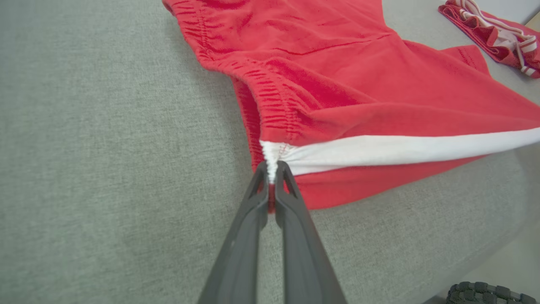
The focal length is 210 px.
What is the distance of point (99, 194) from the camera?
4.12 inches

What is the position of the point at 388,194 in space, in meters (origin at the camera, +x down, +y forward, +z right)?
(0.034, 0.143, 0.083)

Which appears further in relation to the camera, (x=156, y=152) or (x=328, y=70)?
(x=328, y=70)

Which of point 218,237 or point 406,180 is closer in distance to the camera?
point 218,237

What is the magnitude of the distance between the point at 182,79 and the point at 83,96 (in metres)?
0.062

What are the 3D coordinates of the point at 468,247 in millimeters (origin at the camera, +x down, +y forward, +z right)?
(76, 147, 149)

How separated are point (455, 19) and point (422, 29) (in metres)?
0.137

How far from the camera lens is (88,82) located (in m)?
0.132

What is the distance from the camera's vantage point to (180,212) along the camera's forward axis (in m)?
0.109

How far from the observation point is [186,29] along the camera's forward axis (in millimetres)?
146

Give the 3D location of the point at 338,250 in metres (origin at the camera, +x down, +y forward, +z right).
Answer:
(0.060, 0.118, 0.040)

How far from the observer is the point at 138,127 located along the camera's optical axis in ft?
0.406

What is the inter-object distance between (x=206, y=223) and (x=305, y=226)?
0.064 meters

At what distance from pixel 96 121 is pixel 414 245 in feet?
0.706

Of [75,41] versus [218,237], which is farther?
[75,41]

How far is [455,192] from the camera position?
0.516 ft

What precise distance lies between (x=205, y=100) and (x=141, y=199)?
0.072 m

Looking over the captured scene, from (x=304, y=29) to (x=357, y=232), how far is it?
168 millimetres

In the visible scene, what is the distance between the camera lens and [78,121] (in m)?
0.118

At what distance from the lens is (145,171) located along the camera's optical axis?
114mm

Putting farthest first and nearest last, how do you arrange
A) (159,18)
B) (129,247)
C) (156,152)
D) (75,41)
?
(159,18)
(75,41)
(156,152)
(129,247)

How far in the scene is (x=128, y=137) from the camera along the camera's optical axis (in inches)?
4.73

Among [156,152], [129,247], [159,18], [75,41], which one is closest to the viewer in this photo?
[129,247]
